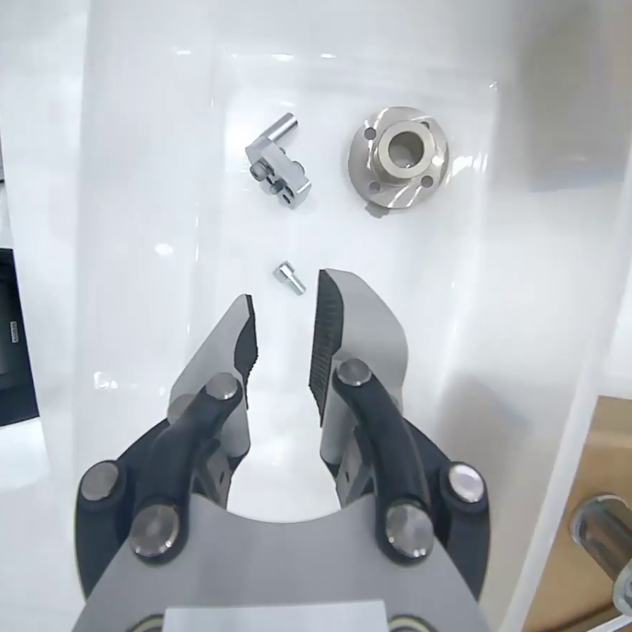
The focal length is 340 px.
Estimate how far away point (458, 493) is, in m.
0.064
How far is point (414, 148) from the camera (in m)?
0.188
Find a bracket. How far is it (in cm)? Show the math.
Location: (278, 165)
Edges: (268, 127), (286, 205)
Span in pixels = sqrt((286 - 268)^2 + (205 - 127)^2) = 80 px
Real span ≈ 4.9 cm
Depth = focal length * real span / span in pixels = 340 * 4.9 / 80 = 20.8 cm
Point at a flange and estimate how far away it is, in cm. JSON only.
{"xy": [397, 158], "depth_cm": 19.4}
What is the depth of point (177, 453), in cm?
6.9
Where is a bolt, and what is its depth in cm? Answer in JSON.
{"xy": [289, 278], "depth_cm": 21.5}
